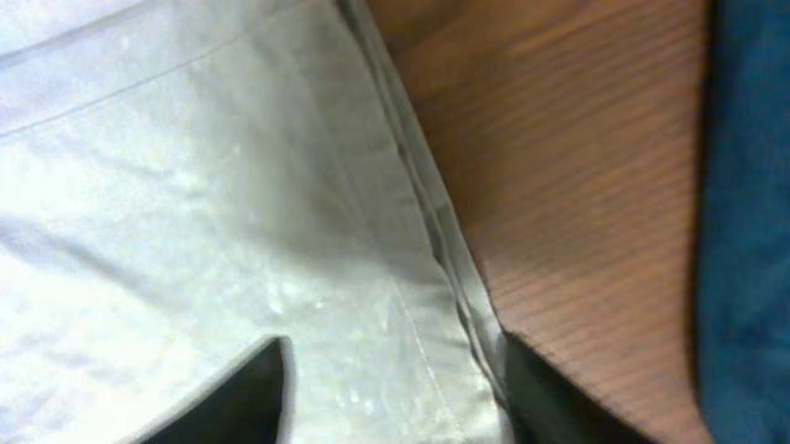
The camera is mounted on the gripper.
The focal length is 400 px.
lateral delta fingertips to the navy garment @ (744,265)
I'd say 4.0 inches to the right.
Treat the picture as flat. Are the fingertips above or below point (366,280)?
The fingertips appear below point (366,280) in the picture.
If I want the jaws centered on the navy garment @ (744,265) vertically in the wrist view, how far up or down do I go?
Looks like 0.5 inches up.
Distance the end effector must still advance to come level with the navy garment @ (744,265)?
Still 1.1 inches.
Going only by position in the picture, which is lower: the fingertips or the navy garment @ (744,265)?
The fingertips are lower in the picture.
